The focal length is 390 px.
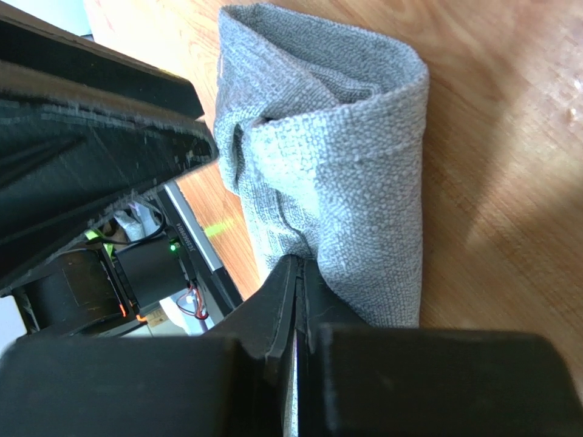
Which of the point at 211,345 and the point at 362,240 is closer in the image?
the point at 211,345

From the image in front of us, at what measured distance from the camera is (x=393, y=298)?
0.10 metres

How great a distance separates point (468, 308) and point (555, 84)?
58 mm

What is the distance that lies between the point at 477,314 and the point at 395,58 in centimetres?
6.5

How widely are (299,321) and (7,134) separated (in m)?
0.08

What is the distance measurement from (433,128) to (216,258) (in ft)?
0.95

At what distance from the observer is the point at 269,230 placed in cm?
12.9

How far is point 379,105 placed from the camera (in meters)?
0.08

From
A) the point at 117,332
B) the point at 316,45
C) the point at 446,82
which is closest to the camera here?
the point at 446,82

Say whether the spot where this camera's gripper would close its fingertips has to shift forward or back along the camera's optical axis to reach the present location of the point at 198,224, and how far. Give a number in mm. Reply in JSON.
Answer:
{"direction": "forward", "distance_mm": 213}

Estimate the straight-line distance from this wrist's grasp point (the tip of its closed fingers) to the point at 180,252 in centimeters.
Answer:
25.3

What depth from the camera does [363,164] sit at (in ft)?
0.27

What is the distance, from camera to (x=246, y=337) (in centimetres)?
7.5

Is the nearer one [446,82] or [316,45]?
[446,82]

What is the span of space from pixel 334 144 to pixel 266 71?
29mm

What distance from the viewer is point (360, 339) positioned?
34 mm

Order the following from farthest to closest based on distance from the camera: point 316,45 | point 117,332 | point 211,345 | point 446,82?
point 117,332 > point 316,45 > point 446,82 > point 211,345

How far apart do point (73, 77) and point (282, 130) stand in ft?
0.22

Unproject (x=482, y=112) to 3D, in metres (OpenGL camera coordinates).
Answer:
(0.037, 0.021, -0.076)

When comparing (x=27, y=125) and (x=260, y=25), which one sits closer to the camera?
(x=27, y=125)

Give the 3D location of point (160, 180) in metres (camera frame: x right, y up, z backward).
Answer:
(-0.038, 0.011, -0.113)

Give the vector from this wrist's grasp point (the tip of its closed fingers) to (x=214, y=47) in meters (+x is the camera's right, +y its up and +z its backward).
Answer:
(-0.035, 0.091, -0.020)

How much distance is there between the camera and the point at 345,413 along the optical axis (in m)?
0.03

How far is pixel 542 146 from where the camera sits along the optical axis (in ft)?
0.22

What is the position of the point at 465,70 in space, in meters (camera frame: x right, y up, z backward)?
(0.034, 0.029, -0.075)

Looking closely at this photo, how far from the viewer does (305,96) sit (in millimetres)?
89

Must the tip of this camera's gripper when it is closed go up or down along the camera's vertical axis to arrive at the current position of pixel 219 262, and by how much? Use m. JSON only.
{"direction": "down", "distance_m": 0.023}
